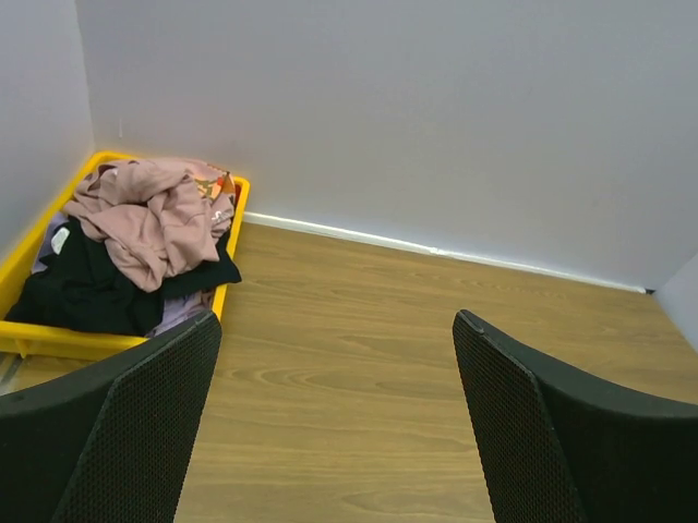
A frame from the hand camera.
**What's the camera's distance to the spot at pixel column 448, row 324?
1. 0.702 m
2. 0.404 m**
1

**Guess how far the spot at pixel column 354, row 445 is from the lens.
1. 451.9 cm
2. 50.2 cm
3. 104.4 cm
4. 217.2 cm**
2

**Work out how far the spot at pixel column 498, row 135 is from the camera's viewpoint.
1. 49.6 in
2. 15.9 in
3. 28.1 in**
3

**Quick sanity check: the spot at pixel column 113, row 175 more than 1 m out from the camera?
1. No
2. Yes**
1

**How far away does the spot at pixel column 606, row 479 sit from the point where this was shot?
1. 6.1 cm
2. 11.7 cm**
1

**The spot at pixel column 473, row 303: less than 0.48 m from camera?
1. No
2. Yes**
1

